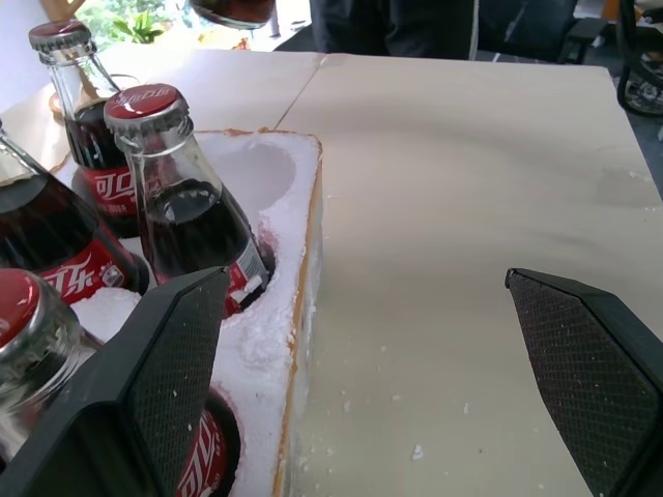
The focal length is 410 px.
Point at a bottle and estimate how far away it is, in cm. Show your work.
Location: (194, 225)
Opposite edges: (122, 91), (233, 312)
Apparent size = √((233 - 122)² + (312 - 91)²) = 247 px
Physical size ≈ 10.0 cm
Distance = focal length · physical size / apparent size = 410 · 10.0 / 247 = 16.6 cm
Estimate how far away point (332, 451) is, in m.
0.226
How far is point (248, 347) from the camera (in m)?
0.170
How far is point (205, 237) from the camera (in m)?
0.172
